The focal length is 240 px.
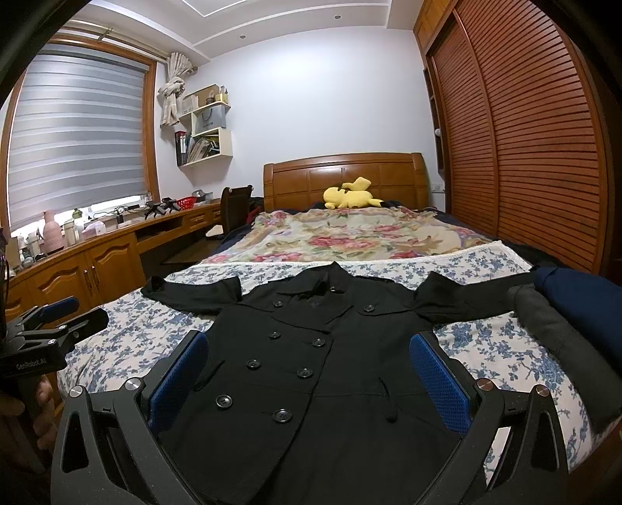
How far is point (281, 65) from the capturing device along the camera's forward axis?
6.573 ft

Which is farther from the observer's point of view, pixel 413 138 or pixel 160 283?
pixel 413 138

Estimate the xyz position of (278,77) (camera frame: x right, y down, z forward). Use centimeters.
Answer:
(-32.2, -195.7, 205.2)

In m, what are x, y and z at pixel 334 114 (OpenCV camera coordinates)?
(0.233, -1.446, 2.065)

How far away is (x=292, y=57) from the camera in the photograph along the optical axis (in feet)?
6.42

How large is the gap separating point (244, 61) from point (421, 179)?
89.88 inches

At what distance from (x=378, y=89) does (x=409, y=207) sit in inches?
46.56

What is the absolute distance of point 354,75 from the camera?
189.7 cm

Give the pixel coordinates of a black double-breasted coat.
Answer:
[311, 373]

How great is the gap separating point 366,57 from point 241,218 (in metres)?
2.01

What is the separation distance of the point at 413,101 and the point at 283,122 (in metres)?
1.28

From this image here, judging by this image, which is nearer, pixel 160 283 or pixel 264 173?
pixel 160 283

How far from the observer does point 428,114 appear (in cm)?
182.4

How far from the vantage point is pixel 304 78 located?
2.01m

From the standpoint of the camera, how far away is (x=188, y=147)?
2.27 m

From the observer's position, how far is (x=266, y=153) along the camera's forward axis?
2.32 meters

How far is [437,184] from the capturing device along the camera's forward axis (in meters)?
1.96

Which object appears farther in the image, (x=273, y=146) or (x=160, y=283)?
(x=273, y=146)
